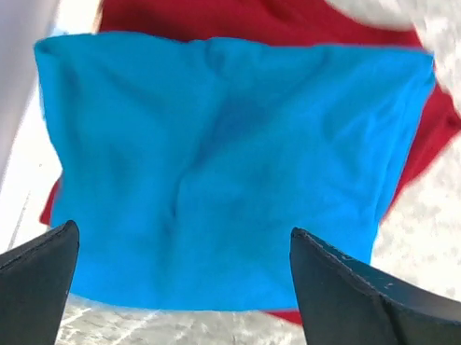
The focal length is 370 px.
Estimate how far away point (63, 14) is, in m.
0.24
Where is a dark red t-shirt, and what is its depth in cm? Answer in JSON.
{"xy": [267, 4], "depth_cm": 24.0}
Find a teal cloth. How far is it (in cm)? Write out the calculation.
Location: (202, 148)
Endpoints: (62, 166), (396, 185)
Size in pixels = sqrt((396 - 62)^2 + (185 - 166)^2) = 335 px
Real size: about 23.5 cm
Distance = focal length * real size / size in pixels = 370 * 23.5 / 335 = 26.0 cm
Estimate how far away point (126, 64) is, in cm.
22.0
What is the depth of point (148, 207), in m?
0.25
